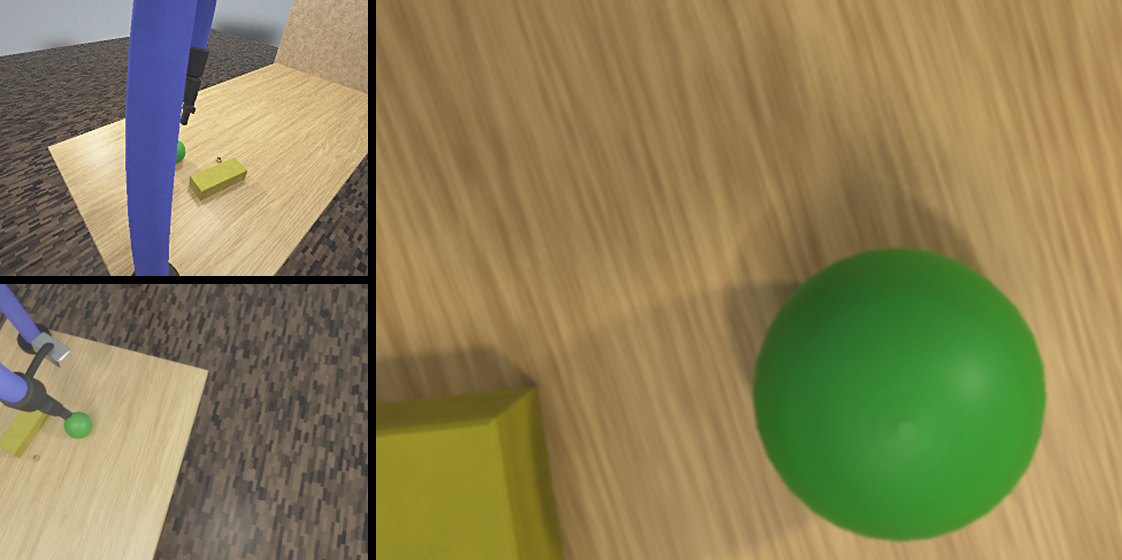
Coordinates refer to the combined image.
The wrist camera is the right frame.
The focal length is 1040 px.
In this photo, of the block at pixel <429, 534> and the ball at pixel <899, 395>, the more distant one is the block.
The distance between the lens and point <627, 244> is 0.274 meters.
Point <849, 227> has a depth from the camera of 0.268 meters.
